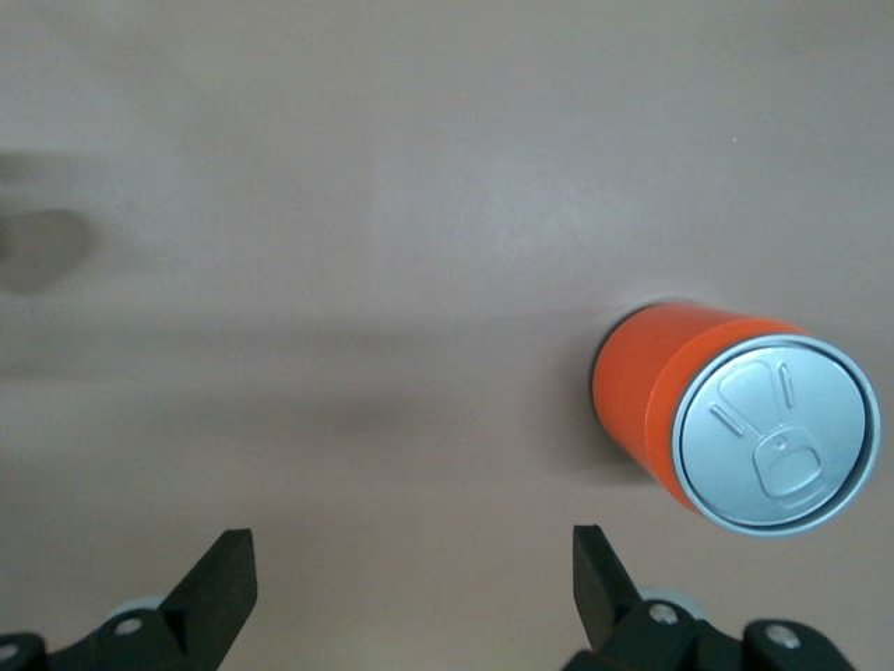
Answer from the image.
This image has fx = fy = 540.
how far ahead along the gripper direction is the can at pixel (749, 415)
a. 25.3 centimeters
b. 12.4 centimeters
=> a. 25.3 centimeters
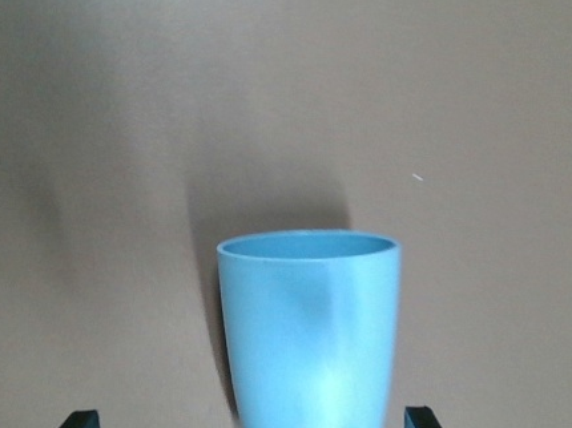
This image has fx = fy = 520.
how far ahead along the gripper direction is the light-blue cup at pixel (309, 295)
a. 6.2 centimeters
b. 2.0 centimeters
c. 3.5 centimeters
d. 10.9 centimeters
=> a. 6.2 centimeters
